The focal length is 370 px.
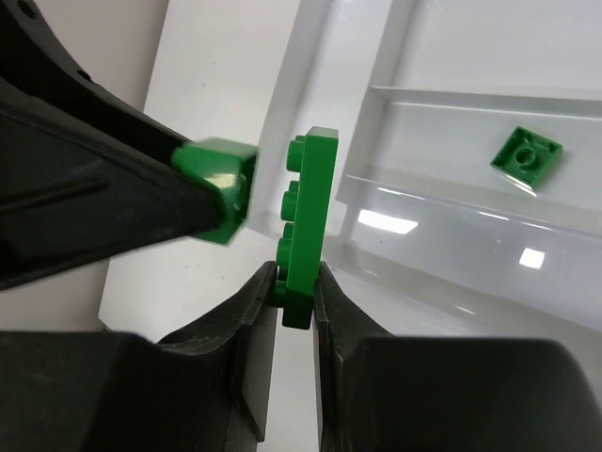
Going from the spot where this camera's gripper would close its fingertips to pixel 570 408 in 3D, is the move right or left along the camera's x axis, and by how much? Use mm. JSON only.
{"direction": "right", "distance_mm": 28}

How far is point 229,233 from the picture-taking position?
0.415ft

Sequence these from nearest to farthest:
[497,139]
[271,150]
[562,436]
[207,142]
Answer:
1. [562,436]
2. [207,142]
3. [497,139]
4. [271,150]

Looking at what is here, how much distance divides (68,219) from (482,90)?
29.7 cm

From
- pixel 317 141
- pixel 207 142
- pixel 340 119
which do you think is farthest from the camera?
pixel 340 119

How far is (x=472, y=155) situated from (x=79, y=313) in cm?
65.9

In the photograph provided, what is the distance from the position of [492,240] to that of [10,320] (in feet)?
2.203

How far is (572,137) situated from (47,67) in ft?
1.002

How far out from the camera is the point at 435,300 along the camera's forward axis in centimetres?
29.8

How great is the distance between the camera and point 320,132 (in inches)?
4.63

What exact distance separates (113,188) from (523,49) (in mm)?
304

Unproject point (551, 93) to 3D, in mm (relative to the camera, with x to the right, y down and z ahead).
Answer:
(175, -93, 264)

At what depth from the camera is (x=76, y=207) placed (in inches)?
4.50

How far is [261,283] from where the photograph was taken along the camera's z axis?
0.115 meters

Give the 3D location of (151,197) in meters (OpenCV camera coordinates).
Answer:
(-0.049, -0.008, 0.115)

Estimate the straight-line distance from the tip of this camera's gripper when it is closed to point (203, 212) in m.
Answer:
0.048

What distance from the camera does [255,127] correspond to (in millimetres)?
452

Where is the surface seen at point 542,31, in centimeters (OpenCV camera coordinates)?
(17.3, -14.3, 27.2)

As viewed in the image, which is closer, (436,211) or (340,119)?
(436,211)

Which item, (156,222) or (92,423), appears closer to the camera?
(92,423)

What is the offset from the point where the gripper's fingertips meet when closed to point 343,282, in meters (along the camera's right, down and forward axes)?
(0.039, 0.038, 0.205)

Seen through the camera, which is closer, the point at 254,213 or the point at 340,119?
the point at 340,119

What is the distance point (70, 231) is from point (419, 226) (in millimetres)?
259

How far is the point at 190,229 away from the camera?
0.119 m

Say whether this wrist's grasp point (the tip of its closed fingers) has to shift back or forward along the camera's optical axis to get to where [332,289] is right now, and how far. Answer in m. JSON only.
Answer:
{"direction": "back", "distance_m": 0.039}

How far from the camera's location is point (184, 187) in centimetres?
11.5

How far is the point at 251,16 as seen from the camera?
480 millimetres
